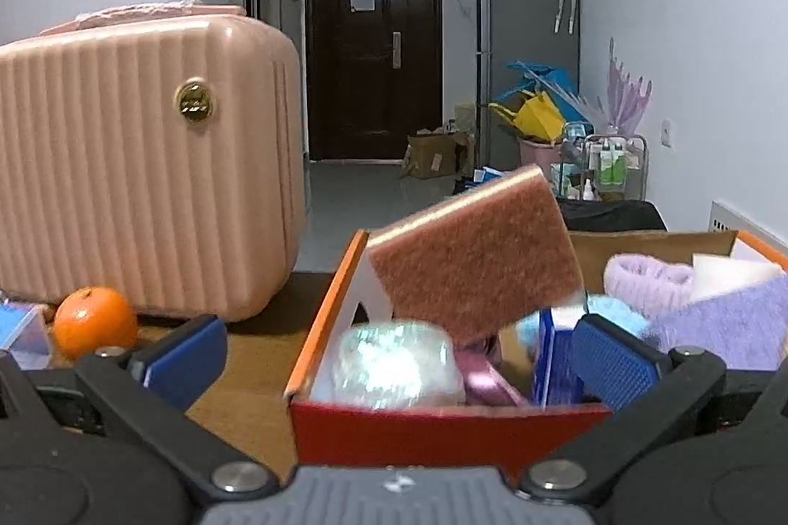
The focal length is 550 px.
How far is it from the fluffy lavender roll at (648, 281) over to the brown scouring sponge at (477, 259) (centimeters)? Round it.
17 centimeters.

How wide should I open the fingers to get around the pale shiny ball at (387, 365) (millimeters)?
55 millimeters.

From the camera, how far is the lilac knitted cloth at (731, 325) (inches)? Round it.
8 inches.

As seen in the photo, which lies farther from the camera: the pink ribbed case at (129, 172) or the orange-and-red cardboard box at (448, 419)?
The pink ribbed case.

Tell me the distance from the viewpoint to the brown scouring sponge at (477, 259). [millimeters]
266 millimeters.

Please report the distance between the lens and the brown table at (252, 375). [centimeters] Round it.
34 centimeters.

